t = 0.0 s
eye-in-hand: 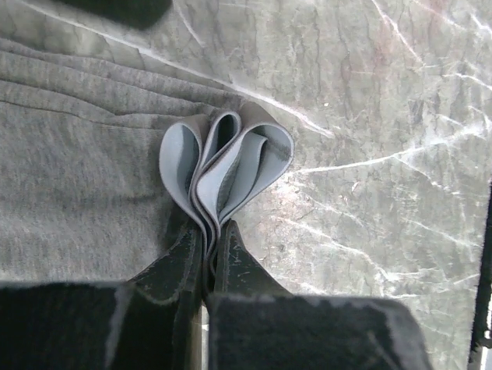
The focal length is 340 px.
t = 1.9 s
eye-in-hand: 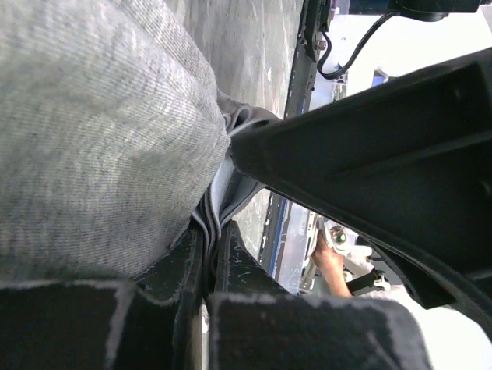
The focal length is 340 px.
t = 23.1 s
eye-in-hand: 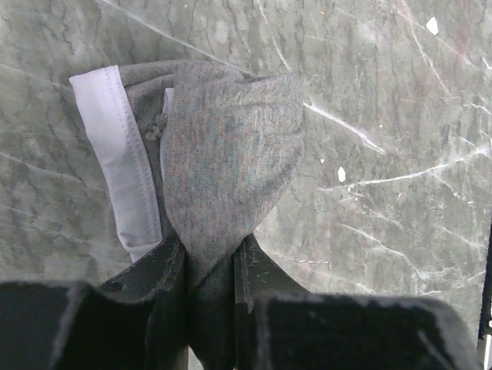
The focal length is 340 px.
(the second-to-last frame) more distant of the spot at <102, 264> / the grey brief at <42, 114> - The spot at <102, 264>
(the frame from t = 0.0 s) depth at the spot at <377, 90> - 175 millimeters
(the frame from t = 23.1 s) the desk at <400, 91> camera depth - 201 millimeters
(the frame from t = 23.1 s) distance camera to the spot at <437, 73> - 210 millimeters
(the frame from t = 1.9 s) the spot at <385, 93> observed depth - 105 millimeters
